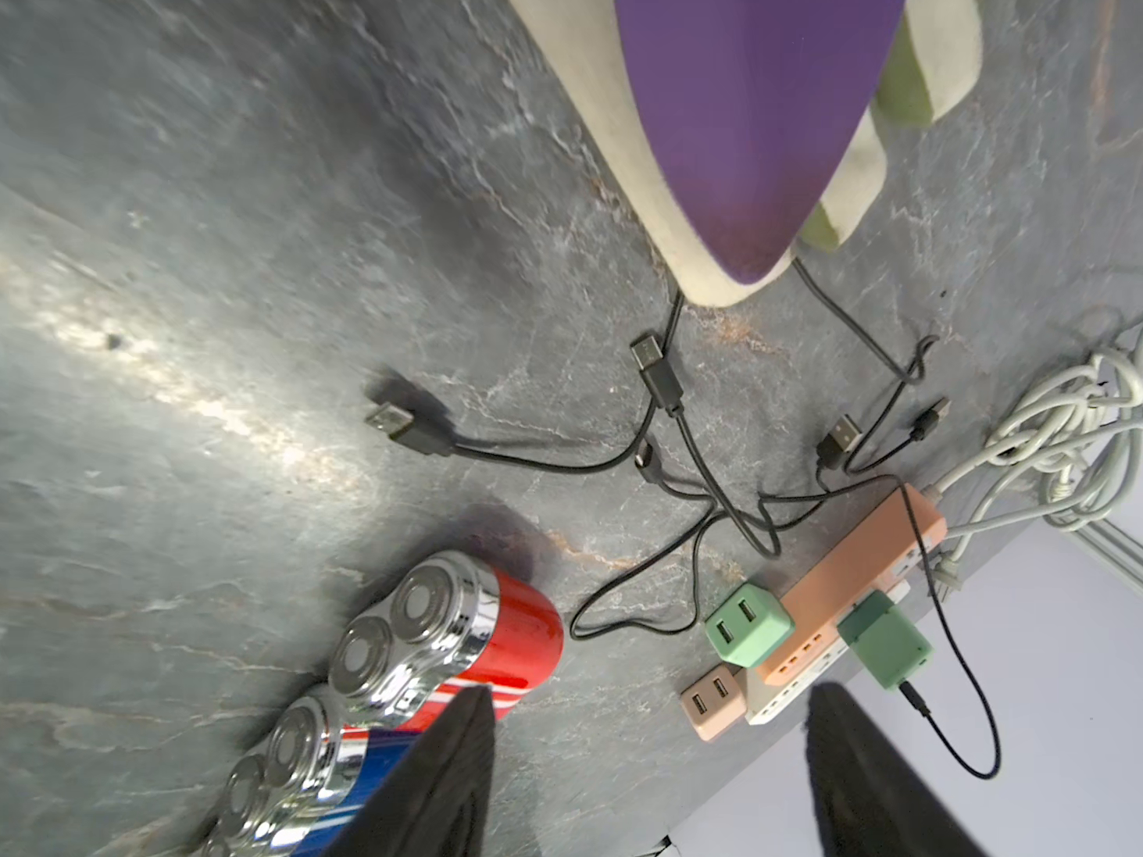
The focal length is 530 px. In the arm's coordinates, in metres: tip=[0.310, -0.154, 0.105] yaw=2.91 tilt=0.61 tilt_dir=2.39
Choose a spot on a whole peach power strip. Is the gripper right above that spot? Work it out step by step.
Whole peach power strip: at (848, 579)
Spot straight below the gripper: (477, 411)
Error right in the image ≈ 0.199 m
Error up in the image ≈ -0.215 m
Image right, in the arm's axes = (cos(yaw), sin(yaw)) = (cos(2.91), sin(2.91)) = (-0.973, 0.230)
Image up, in the arm's axes = (-sin(yaw), cos(yaw)) = (-0.230, -0.973)
Move = error right × image right + error up × image up = 0.199 × (-0.973, 0.230) + (-0.215) × (-0.230, -0.973) = (-0.144, 0.255) m
New position = tip + move = (0.310, -0.154) + (-0.144, 0.255) = (0.166, 0.101) m
Length of the move = √((-0.144)² + 0.255²) = 0.293 m
Lined up (within 0.02 m)? 0.293 ≥ 0.02, so no
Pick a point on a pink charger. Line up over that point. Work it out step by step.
Pink charger: at (712, 700)
Spot straight below the gripper: (477, 411)
Error right in the image ≈ 0.098 m
Error up in the image ≈ -0.288 m
Image right, in the arm's axes = (cos(yaw), sin(yaw)) = (cos(2.91), sin(2.91)) = (-0.973, 0.230)
Image up, in the arm's axes = (-sin(yaw), cos(yaw)) = (-0.230, -0.973)
Move = error right × image right + error up × image up = 0.098 × (-0.973, 0.230) + (-0.288) × (-0.230, -0.973) = (-0.029, 0.303) m
New position = tip + move = (0.310, -0.154) + (-0.029, 0.303) = (0.281, 0.149) m
Length of the move = √((-0.029)² + 0.303²) = 0.304 m
Lined up already (within 0.02 m)? 0.304 ≥ 0.02, so no
